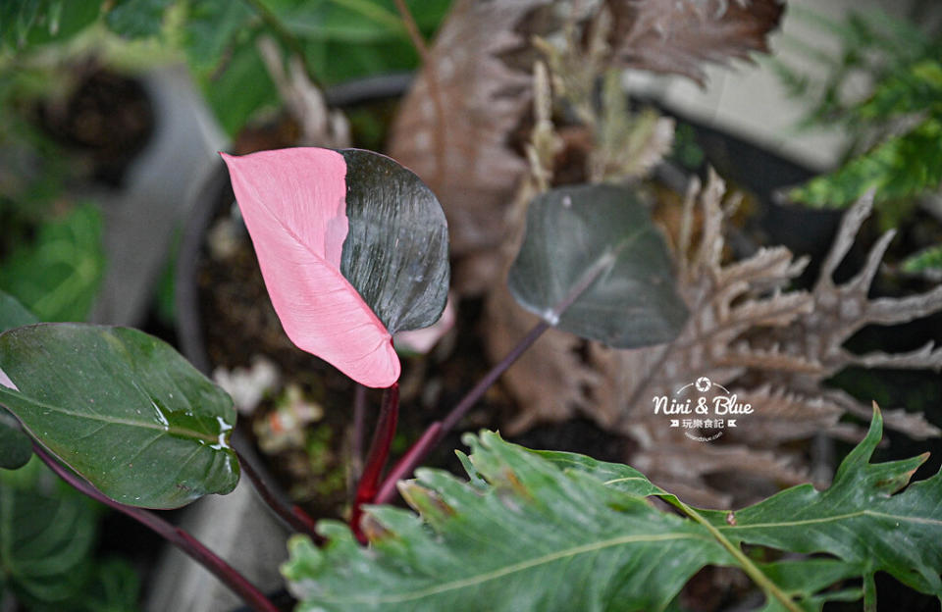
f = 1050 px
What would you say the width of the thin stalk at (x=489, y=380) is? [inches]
0.2 inches
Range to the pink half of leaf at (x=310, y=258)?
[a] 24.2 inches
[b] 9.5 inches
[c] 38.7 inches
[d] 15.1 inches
[d]
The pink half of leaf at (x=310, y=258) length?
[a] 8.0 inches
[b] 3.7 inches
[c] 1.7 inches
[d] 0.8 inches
[b]
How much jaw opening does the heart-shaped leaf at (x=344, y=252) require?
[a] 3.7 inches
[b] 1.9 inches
[a]
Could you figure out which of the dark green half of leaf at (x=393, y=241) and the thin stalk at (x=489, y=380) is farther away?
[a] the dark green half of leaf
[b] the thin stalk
[b]
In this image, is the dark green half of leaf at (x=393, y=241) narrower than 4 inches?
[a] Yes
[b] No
[a]
